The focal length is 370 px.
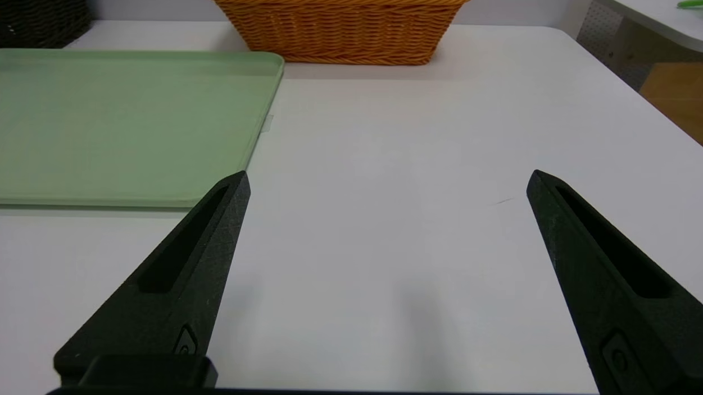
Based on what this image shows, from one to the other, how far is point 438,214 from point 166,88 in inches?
12.66

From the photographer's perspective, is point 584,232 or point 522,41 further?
point 522,41

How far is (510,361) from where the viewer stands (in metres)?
0.181

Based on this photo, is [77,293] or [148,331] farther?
[77,293]

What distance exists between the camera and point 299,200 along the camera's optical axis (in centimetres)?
27.0

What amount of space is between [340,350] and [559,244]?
0.127 m

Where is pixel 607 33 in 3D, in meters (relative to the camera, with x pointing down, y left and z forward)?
(-0.376, -0.588, 0.823)

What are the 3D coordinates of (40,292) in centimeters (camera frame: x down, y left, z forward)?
(5.5, 18.0, 21.1)

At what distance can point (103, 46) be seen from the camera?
0.497 meters

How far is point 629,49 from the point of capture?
78.4cm

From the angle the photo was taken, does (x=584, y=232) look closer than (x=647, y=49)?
Yes

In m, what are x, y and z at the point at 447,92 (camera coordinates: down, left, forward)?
(-0.116, -0.105, 0.398)

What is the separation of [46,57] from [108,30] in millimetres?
127

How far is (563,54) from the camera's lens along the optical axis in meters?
0.483

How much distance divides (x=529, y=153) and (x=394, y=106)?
137mm

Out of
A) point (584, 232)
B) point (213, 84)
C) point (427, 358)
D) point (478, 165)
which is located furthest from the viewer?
point (213, 84)

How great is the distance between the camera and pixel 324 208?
0.864 ft

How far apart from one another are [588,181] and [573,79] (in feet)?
0.660

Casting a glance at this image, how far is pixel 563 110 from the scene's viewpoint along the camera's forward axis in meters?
0.369

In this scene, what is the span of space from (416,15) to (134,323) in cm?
40.8

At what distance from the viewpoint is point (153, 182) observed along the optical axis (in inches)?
11.14

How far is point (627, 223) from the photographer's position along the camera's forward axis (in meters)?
0.252

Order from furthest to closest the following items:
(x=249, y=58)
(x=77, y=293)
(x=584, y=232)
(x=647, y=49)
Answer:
(x=647, y=49)
(x=249, y=58)
(x=77, y=293)
(x=584, y=232)
